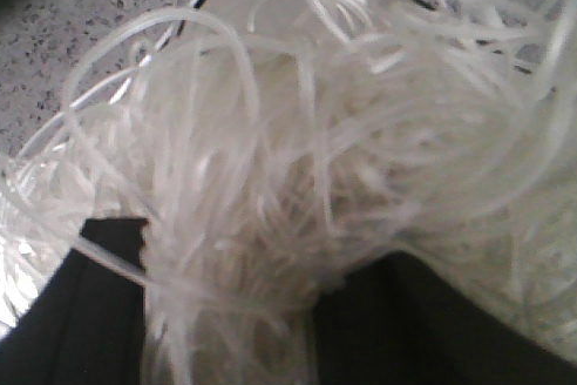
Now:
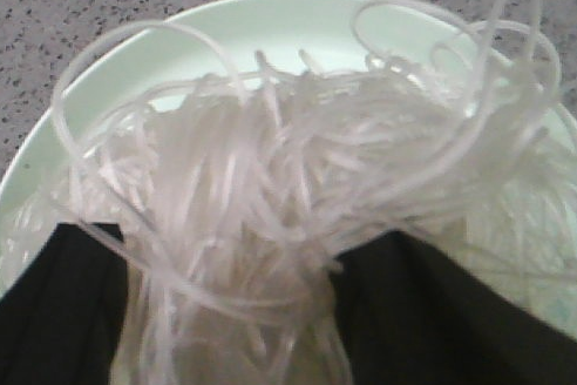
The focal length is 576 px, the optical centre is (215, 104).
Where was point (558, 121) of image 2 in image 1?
out of view
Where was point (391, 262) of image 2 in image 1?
on the gripper
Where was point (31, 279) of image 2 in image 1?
on the gripper
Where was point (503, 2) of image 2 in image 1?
out of view
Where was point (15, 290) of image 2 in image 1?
on the gripper
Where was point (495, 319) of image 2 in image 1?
on the gripper
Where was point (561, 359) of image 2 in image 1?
on the gripper
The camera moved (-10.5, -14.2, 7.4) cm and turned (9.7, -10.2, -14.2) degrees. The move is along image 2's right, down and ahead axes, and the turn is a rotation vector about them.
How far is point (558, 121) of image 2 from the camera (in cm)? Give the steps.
Same point in image 1: out of view, so can't triangulate
Depth ≈ 17.0 cm
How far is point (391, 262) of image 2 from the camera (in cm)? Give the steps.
Same point in image 1: it moves with the camera, so can't triangulate
Depth ≈ 9.3 cm
